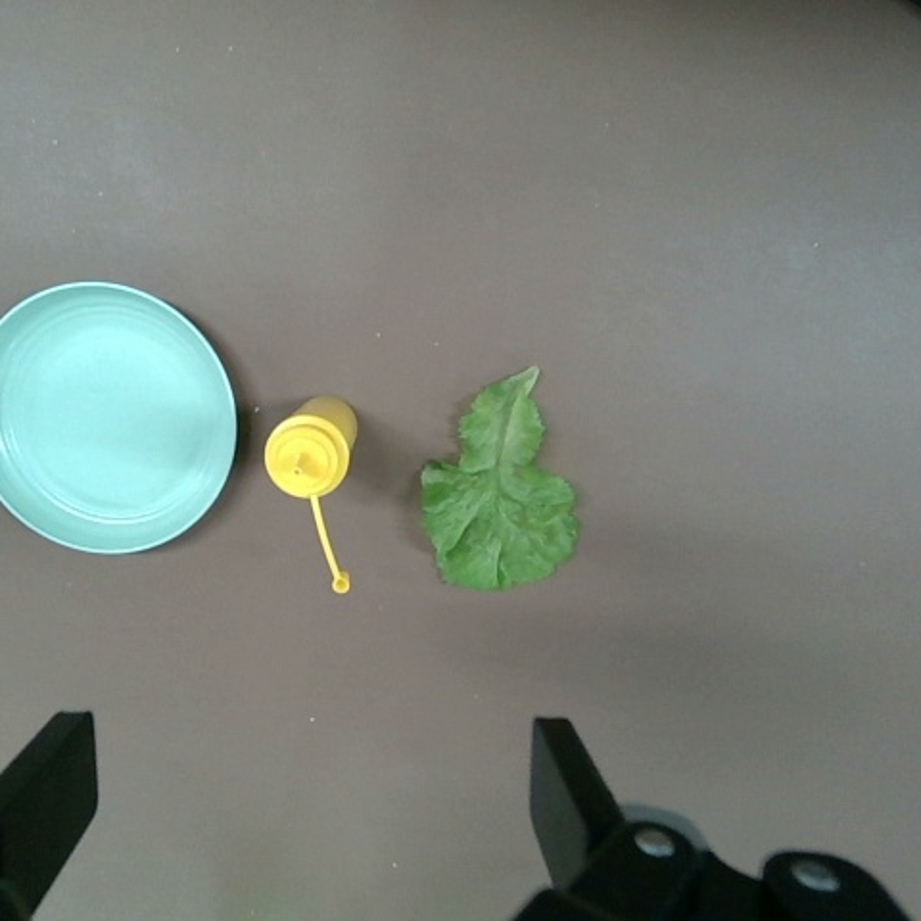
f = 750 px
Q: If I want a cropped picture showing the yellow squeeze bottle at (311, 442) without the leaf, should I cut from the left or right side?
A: right
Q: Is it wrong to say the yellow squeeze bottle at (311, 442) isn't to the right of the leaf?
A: no
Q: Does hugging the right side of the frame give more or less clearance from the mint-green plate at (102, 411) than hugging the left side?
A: more
